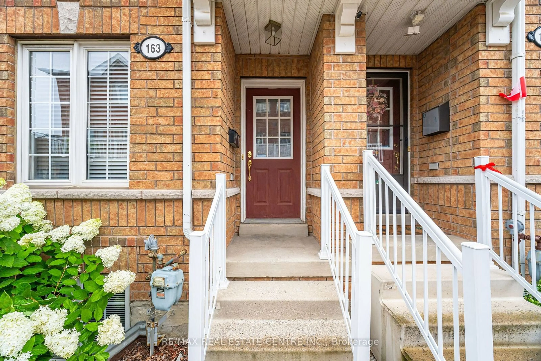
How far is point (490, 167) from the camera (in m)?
2.037
